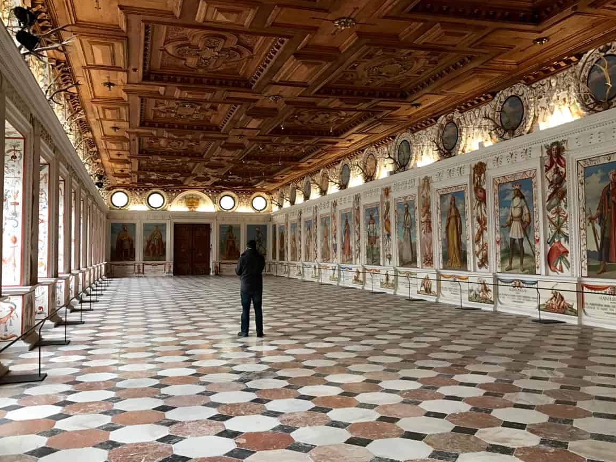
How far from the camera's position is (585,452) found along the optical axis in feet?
14.0

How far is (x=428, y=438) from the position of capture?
4.60 metres

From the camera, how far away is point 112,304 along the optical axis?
16.8 metres

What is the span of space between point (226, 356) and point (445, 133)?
11727 millimetres

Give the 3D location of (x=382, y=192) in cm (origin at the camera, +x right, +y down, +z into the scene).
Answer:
(294, -153, 2067)

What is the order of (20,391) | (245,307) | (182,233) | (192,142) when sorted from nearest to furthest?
(20,391), (245,307), (192,142), (182,233)

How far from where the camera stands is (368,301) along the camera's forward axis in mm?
17525

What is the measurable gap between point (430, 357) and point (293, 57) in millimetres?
7756

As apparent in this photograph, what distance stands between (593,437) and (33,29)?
11.3 meters

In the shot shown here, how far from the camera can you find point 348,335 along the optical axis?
33.9ft

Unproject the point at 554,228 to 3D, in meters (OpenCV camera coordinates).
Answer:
(5.96, -0.05, 12.74)

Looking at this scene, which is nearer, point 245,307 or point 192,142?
point 245,307

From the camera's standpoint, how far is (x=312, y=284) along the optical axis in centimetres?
2659

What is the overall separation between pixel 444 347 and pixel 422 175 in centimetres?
993

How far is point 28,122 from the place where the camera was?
9.41 m

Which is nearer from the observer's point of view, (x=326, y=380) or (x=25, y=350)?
(x=326, y=380)

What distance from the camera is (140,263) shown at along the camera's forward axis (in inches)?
1384

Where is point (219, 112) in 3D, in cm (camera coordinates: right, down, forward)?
(-299, -399, 1751)

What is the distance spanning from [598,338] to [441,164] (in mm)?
8153

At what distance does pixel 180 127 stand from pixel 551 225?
1291 cm

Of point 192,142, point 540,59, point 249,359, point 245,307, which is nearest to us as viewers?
point 249,359

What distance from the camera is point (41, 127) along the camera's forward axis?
1087 cm

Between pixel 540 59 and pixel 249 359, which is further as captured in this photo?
pixel 540 59
